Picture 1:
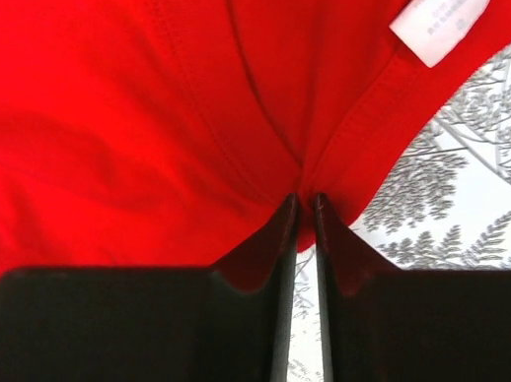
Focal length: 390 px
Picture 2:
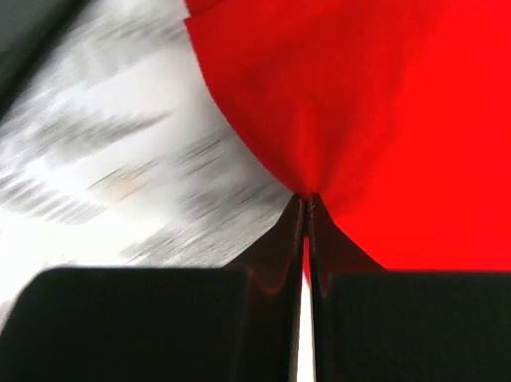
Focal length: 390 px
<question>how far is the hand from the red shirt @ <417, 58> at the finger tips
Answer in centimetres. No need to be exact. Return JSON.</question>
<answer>{"value_cm": 7}</answer>
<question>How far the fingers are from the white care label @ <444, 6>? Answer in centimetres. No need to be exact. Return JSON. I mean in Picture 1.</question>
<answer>{"value_cm": 8}</answer>
